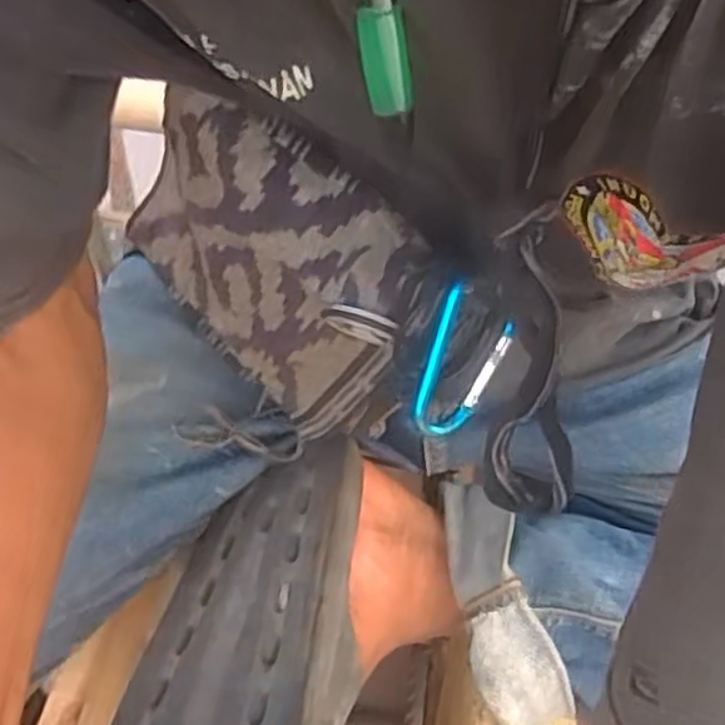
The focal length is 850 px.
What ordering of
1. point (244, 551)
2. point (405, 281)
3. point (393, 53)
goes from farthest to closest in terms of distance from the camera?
point (244, 551) > point (405, 281) > point (393, 53)

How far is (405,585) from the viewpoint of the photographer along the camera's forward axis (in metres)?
0.471

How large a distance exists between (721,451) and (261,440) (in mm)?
325

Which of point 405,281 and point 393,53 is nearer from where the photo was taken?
point 393,53

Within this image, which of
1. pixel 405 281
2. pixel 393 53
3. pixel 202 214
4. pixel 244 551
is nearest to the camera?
pixel 393 53

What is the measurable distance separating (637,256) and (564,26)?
9.6 centimetres

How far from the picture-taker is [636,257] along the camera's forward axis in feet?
0.922

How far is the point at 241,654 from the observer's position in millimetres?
417

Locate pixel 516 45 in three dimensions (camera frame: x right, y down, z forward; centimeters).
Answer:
(4.1, -8.4, 22.2)

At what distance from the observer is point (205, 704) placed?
41.0 centimetres

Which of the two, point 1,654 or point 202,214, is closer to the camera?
point 1,654

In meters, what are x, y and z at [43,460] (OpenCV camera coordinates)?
(-0.121, 0.037, 0.340)

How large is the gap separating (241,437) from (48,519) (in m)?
0.149

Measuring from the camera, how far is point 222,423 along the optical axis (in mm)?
471

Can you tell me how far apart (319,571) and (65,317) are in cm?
16.9

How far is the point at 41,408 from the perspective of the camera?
34.7cm

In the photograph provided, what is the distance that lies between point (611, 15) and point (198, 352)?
1.166 ft

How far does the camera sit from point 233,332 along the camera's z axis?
466 mm

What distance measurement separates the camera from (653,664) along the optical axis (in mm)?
189

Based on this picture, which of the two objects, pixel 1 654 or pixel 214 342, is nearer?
pixel 1 654

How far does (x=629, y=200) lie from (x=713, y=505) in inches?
4.54

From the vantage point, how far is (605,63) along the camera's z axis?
0.680 ft

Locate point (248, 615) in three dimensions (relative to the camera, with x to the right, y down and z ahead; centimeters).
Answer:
(-5.5, 12.5, 42.9)
